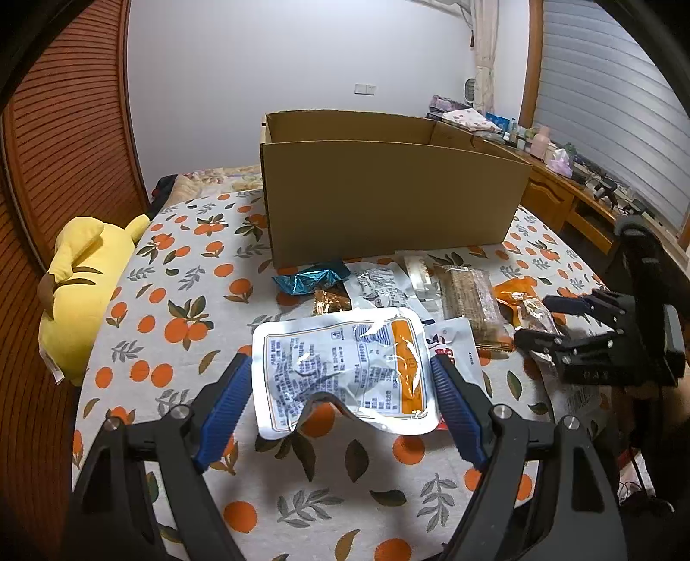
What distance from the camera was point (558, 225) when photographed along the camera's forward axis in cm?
103.9

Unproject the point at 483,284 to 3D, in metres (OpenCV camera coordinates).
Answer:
(0.132, -0.002, 0.225)

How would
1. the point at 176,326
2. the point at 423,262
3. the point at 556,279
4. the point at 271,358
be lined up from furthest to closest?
the point at 556,279
the point at 423,262
the point at 176,326
the point at 271,358

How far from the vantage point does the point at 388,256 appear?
0.913 ft

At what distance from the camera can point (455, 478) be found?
12.1cm

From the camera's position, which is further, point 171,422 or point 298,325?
point 298,325

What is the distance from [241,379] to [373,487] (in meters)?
0.100

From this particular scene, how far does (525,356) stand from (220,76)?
86.32 inches

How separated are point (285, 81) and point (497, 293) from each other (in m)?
2.055

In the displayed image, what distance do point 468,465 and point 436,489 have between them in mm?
27

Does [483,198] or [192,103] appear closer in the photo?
[483,198]

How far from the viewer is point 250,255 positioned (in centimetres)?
26.9

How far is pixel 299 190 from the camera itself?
202 millimetres

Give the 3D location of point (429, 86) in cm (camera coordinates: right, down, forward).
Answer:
(75.9, -175.0, 174.3)

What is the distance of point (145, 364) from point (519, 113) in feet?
7.742

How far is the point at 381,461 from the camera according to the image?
132mm

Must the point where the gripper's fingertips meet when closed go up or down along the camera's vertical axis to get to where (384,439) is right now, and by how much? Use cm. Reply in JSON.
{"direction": "down", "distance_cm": 6.0}

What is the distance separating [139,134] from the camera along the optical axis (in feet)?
4.406

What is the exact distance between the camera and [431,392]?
0.105 meters

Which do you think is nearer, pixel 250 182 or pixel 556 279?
pixel 556 279

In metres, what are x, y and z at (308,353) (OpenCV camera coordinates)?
(-0.015, 0.030, 0.114)

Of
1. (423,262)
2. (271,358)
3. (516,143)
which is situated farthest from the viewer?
(516,143)

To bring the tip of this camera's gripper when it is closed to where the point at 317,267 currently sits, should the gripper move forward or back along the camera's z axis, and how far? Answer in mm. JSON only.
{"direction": "forward", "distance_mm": 104}

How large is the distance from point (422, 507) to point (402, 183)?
247 mm

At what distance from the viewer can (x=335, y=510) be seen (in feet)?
0.357

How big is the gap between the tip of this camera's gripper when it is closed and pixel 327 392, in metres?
0.031

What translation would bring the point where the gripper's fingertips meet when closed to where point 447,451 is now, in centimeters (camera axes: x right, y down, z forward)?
(6.7, 7.0, 0.5)
